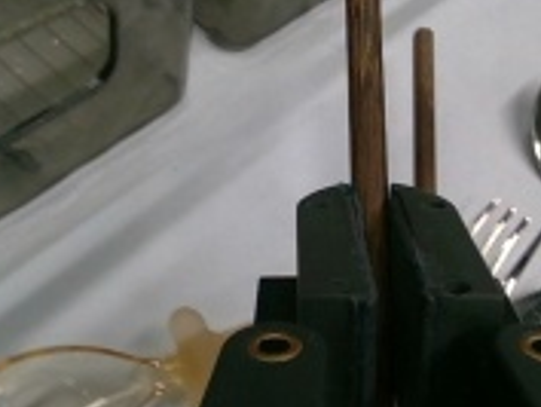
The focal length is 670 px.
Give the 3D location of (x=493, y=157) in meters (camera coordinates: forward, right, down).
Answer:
(0.232, 0.080, -0.016)

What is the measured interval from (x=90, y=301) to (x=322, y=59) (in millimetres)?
122

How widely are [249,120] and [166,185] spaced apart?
0.124 feet

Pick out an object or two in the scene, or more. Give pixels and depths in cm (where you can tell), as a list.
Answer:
- fork [496,234]: 21.3 cm
- brown wooden chopstick [362,16]
- clear amber spoon [44,396]

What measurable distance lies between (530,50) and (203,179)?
0.153m

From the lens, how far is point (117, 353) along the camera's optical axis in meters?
0.160

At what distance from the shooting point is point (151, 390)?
165mm

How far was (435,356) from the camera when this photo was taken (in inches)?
2.97

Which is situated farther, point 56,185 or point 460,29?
point 460,29

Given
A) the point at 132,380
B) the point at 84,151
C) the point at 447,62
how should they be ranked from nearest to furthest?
the point at 132,380 → the point at 84,151 → the point at 447,62

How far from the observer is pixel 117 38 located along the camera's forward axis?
0.170 metres

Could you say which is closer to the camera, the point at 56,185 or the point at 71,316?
the point at 71,316

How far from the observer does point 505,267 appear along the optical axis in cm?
20.7

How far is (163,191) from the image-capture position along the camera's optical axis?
0.202 m

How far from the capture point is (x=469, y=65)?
0.842 feet

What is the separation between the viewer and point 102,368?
16.9 centimetres

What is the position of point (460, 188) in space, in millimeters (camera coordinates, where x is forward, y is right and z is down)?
(221, 64, -5)

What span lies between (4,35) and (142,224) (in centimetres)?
7.0
